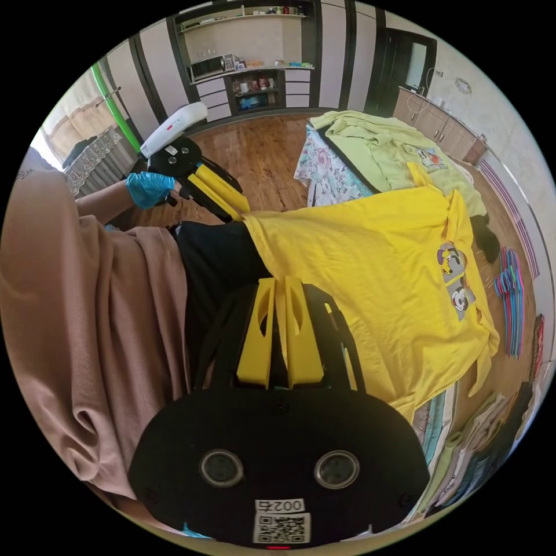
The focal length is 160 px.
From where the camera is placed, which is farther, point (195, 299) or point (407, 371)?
point (407, 371)

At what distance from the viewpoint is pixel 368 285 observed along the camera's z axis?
0.260 m

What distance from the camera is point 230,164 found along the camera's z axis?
1.310 m

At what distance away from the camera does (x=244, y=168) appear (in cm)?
127.1

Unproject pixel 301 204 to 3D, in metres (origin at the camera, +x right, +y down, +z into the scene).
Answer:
(0.153, -0.559, 1.096)

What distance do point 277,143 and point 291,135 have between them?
0.864 ft

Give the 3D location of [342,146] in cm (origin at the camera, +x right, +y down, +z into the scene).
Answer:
(21.8, -47.3, 42.8)

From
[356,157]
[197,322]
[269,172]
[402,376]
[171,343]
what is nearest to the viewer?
[171,343]

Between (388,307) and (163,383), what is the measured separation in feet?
1.121

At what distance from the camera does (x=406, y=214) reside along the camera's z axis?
0.946 ft

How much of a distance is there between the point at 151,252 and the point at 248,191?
1201mm

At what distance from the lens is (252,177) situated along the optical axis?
1217 millimetres

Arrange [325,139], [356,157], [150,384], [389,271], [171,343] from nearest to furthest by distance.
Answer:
[150,384] < [171,343] < [389,271] < [356,157] < [325,139]

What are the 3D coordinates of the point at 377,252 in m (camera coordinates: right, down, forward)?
(0.188, -0.057, 0.280)

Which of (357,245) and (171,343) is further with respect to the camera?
(357,245)

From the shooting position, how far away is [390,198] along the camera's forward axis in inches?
11.59

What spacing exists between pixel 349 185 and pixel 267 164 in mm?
1167

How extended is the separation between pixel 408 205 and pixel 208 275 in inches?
17.04

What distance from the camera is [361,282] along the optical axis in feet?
0.849

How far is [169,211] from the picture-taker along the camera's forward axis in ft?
3.809

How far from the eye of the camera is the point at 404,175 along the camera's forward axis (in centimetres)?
30.1

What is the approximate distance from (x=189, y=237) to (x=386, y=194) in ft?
1.334

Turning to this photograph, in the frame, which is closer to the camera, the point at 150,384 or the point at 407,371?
the point at 150,384
